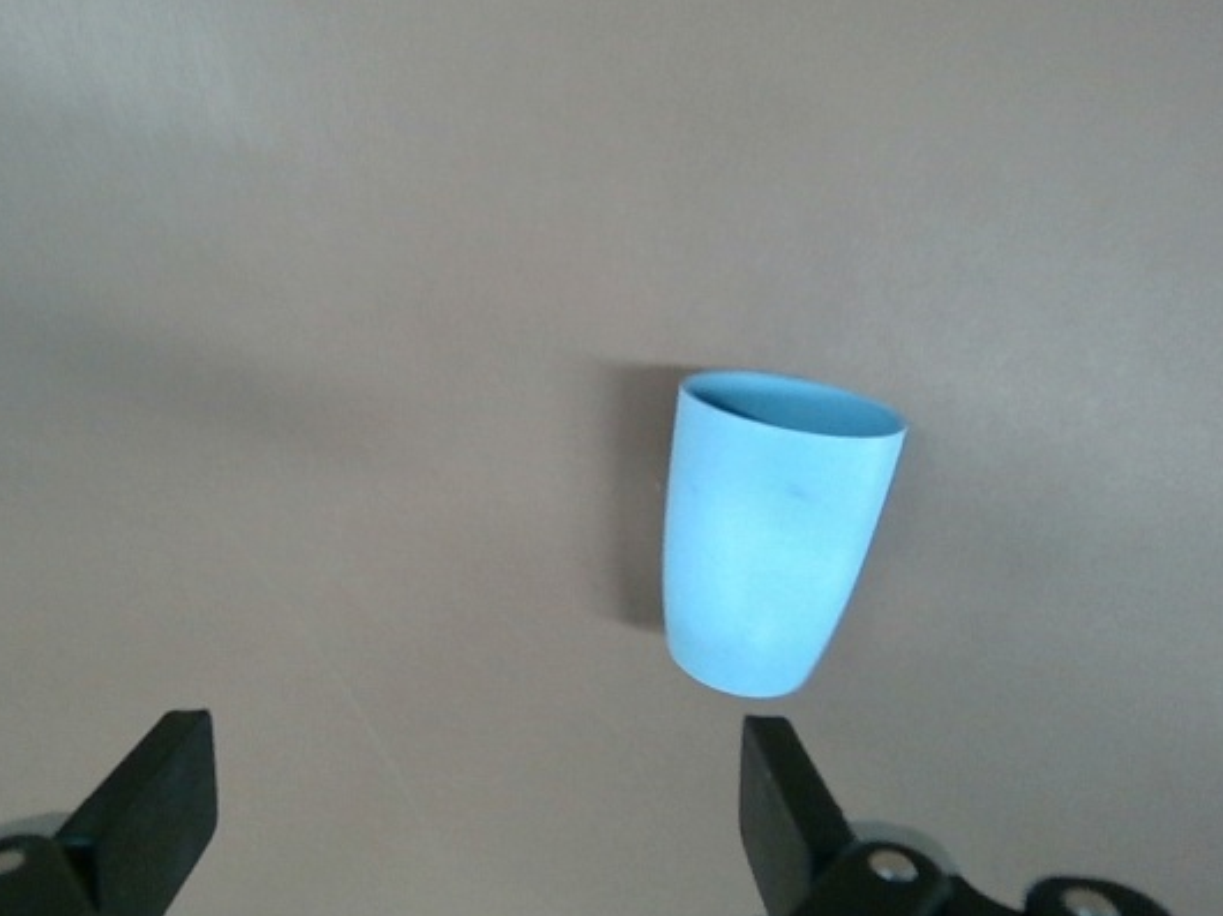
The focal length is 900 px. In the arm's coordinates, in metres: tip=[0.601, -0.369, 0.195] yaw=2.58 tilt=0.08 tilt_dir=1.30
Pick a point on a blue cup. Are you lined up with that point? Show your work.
Blue cup: pixel (778, 538)
Spot straight below the gripper: (496, 501)
Gap right in the image ≈ 0.099 m
Gap up in the image ≈ -0.002 m
Image right, in the arm's axes = (cos(yaw), sin(yaw)) = (cos(2.58), sin(2.58)) = (-0.846, 0.533)
Image up, in the arm's axes = (-sin(yaw), cos(yaw)) = (-0.533, -0.846)
Move = gap right · image right + gap up · image up = 0.099 · (-0.846, 0.533) + (-0.002) · (-0.533, -0.846) = (-0.083, 0.054) m
Target = tip + move = (0.601, -0.369) + (-0.083, 0.054) = (0.518, -0.315) m
Length of the move = √((-0.083)² + 0.054²) = 0.099 m
Lined up (within 0.02 m)? 0.099 ≥ 0.02, so no
